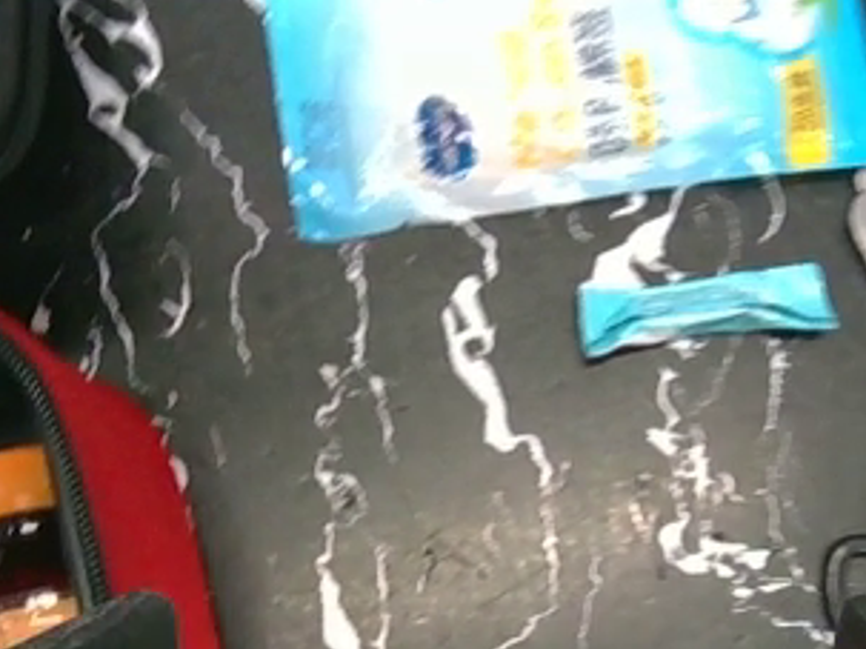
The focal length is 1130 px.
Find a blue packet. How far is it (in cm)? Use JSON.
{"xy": [484, 64], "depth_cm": 32.6}
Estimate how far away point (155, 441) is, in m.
0.30
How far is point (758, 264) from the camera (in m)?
0.34
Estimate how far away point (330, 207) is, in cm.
32.9
